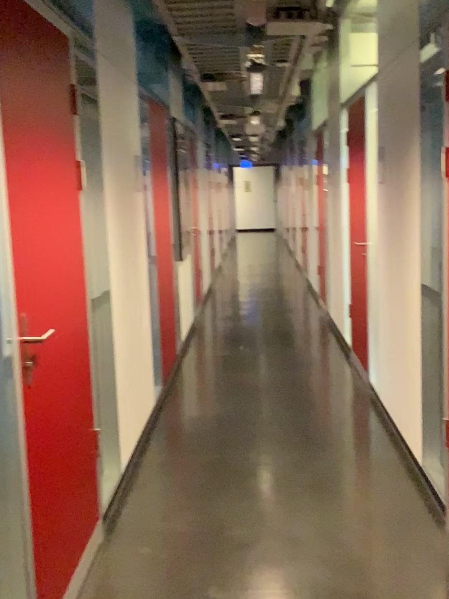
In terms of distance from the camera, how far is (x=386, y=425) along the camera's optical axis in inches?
173

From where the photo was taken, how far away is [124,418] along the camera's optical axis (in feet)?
13.8

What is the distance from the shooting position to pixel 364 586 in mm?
2864

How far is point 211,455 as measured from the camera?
14.4 feet

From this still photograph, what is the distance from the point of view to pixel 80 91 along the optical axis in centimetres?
335

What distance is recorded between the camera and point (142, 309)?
192 inches

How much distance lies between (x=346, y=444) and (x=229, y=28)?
242cm

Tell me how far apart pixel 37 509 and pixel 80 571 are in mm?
667

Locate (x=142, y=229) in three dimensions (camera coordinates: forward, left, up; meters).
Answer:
(4.94, 0.52, 0.45)

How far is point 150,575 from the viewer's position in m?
3.02

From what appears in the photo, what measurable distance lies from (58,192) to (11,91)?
1.72ft

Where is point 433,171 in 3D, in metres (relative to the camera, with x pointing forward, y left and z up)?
(3.21, -0.88, 0.54)

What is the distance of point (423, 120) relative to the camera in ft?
11.1

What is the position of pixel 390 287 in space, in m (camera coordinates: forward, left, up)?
(4.16, -0.90, 0.06)

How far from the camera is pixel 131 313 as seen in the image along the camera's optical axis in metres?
4.48
